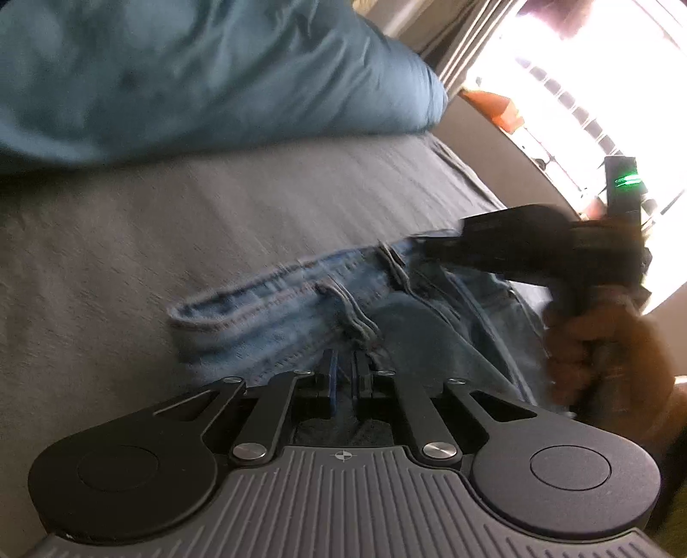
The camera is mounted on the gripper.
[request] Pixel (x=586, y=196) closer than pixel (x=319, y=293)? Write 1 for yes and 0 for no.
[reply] 0
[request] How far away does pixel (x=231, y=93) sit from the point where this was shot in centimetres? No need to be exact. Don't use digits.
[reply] Twenty centimetres.
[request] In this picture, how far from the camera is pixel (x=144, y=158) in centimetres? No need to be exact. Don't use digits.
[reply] Eighteen centimetres.
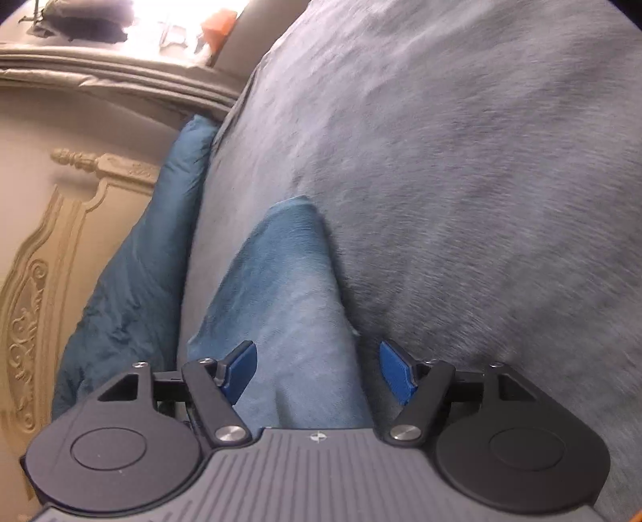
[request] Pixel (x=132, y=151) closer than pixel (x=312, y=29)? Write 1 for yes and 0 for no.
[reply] 0
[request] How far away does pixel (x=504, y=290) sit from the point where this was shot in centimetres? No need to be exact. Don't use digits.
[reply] Nine centimetres.
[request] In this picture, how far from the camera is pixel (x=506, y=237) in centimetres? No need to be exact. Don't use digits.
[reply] Nine centimetres.
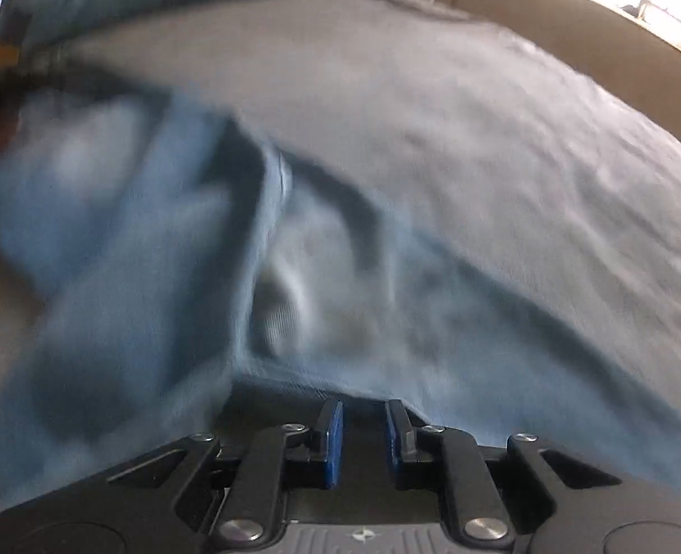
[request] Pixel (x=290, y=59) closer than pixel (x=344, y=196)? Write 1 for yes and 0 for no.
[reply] 0
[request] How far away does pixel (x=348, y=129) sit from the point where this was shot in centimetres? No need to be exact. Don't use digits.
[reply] Twenty-six centimetres.
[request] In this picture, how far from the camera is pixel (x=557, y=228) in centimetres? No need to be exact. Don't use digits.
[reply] Twenty-three centimetres.
